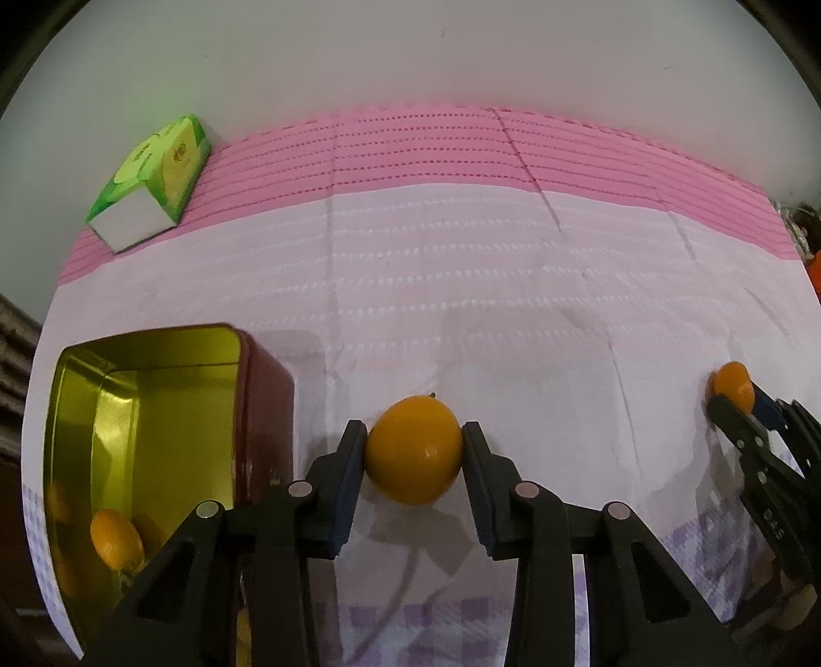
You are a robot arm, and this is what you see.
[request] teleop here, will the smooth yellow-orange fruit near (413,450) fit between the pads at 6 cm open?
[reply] Yes
